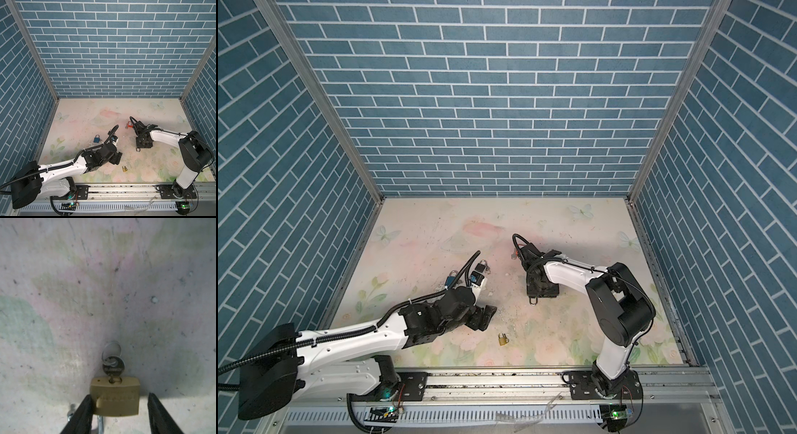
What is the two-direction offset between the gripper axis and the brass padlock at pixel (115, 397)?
left 0.2cm, then up 1.1cm
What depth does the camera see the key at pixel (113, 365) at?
8.7cm
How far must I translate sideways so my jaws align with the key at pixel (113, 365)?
left 0.3cm
